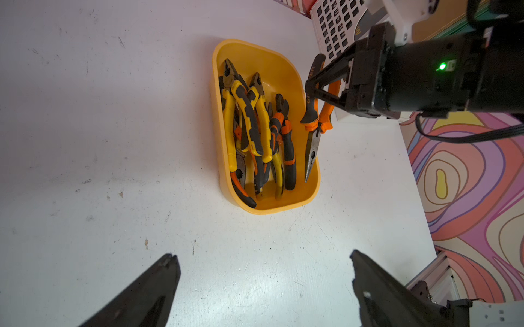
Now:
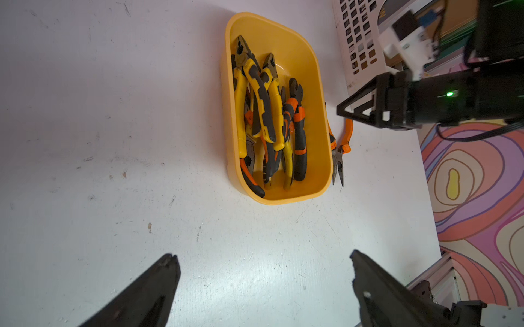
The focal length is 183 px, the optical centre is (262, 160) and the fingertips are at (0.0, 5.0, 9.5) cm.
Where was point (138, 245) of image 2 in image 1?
[135, 261]
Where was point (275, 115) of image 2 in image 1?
[263, 130]
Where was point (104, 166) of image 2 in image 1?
[102, 187]
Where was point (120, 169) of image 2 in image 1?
[117, 190]
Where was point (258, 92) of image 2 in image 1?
[244, 110]
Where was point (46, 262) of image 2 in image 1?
[45, 284]
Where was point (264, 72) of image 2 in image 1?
[250, 90]
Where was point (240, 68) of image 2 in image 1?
[228, 89]
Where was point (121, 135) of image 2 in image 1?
[118, 156]
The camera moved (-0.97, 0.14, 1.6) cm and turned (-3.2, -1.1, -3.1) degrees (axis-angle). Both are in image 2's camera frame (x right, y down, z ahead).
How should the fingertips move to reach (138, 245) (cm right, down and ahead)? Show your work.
In image 1: (135, 261)
Lens distortion: small
With the camera's turn undone = (135, 261) rotated by (3.2, 1.1, 3.1) degrees = (139, 240)
Disparity in y = 240 - 245 = -5 px, too small to triangulate
Depth ≈ 20.4 cm
Right of the camera ≈ -13.9 cm
Down from the camera ≈ 8.8 cm
Offset = (right, down, depth) - fingertips = (-13.9, 8.8, 20.4) - (0.0, 5.0, 9.5) = (-13.9, 3.8, 10.9) cm
Would closing now pinch that exact spot? no
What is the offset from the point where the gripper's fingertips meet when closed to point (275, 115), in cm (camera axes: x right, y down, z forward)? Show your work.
In image 1: (263, 130)
Lens distortion: small
With the camera's turn undone = (263, 130) rotated by (3.2, 1.1, 3.1) degrees = (268, 120)
Disparity in x = 268 - 275 = -7 px, too small to triangulate
Depth ≈ 26.3 cm
Right of the camera ≈ 1.8 cm
Down from the camera ≈ -6.0 cm
Offset = (right, down, depth) - fingertips = (1.8, -6.0, 26.3) - (0.0, 5.0, 9.5) = (1.8, -11.0, 16.8) cm
Would closing now pinch that exact spot? no
